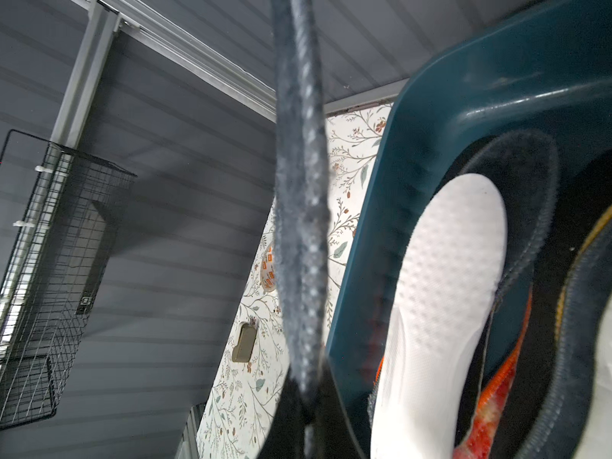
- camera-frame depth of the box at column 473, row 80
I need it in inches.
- Roughly 8.3 inches.
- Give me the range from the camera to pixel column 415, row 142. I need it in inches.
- Roughly 10.1 inches.
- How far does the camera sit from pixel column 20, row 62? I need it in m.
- Roughly 0.412 meters.
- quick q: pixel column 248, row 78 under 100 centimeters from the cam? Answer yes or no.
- Yes.
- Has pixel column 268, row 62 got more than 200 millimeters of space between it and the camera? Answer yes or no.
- Yes.
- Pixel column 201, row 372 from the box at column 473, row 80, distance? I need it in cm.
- Roughly 75.7 centimeters.
